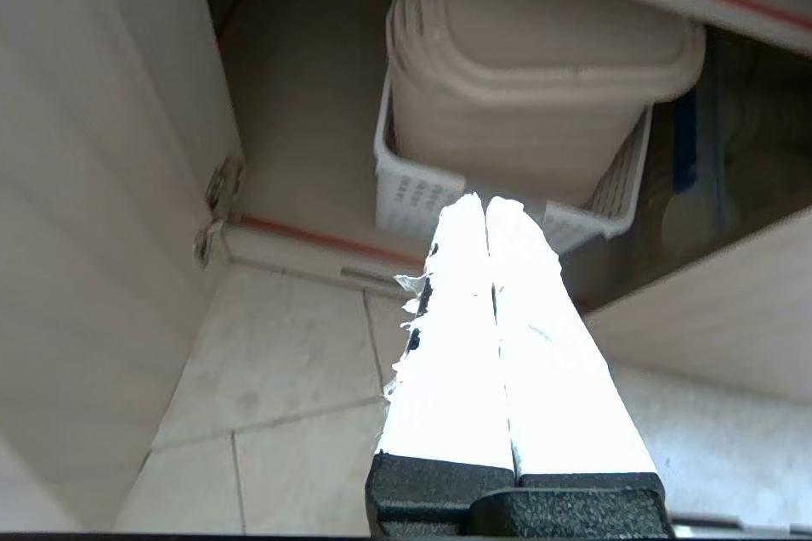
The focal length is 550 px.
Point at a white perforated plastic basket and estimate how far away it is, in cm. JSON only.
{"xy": [420, 188], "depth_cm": 54.0}
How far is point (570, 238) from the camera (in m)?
0.584
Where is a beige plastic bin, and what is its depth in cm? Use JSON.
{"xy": [533, 60], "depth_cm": 41.3}
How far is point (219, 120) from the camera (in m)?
0.502
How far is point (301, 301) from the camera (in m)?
0.723
